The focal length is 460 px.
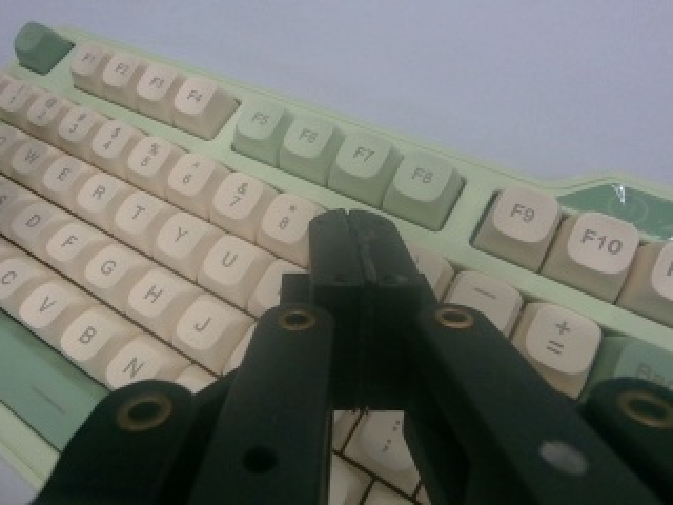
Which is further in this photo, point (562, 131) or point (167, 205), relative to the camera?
point (562, 131)

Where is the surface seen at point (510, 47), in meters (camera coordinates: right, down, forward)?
(0.078, -0.092, 0.209)

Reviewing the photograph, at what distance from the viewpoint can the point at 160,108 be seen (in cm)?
16.1

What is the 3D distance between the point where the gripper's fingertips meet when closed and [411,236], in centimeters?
2.8

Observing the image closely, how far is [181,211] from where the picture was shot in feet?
0.468

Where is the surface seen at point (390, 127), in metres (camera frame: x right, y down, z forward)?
(0.022, -0.053, 0.193)

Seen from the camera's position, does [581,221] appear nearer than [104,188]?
Yes

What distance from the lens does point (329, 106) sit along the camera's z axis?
20.3 centimetres

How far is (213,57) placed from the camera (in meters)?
0.229

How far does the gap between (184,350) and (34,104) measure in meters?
0.122

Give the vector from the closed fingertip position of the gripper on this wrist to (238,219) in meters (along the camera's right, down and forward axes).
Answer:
(-0.032, -0.016, 0.021)

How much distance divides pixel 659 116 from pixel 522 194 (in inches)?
4.07

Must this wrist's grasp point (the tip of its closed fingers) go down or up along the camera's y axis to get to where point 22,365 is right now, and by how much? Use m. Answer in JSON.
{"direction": "down", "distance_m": 0.025}

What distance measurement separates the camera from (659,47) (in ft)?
0.652

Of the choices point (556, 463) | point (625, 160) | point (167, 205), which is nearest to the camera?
point (556, 463)

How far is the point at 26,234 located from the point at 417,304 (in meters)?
0.135

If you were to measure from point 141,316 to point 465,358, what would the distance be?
96 millimetres

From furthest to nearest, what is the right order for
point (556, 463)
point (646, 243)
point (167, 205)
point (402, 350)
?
point (167, 205), point (646, 243), point (402, 350), point (556, 463)

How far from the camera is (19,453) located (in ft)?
0.387

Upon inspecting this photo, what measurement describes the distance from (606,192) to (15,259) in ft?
0.584

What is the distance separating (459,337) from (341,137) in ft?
0.290

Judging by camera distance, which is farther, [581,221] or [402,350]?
[581,221]

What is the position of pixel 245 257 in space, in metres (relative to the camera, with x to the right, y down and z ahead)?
(-0.026, 0.002, 0.129)

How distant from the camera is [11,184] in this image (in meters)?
0.158

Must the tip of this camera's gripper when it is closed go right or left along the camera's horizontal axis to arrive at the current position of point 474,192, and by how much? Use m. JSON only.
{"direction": "right", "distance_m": 0.036}

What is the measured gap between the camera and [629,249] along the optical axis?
0.364ft

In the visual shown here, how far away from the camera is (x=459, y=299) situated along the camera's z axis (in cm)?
11.4
